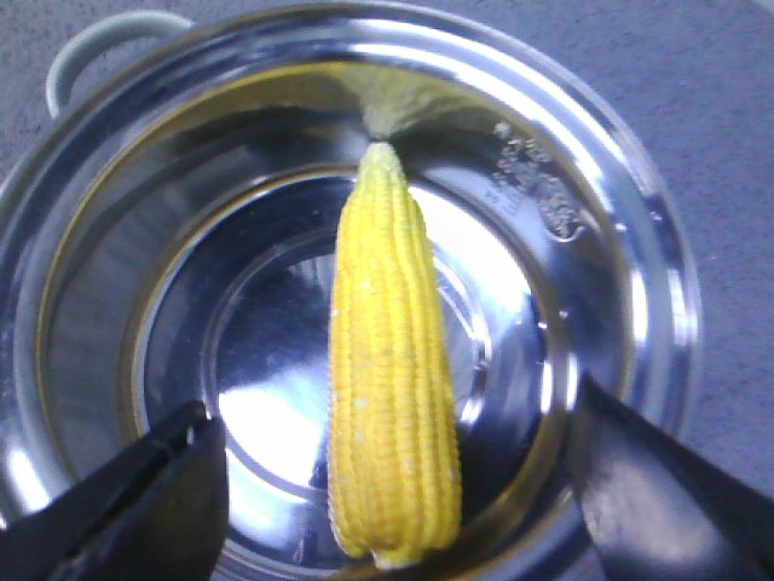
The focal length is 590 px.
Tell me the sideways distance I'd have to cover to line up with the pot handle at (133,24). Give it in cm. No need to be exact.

Best guess: 11 centimetres to the left.

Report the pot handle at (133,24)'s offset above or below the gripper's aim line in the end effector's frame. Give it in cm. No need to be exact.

It's 8 centimetres up in the gripper's frame.

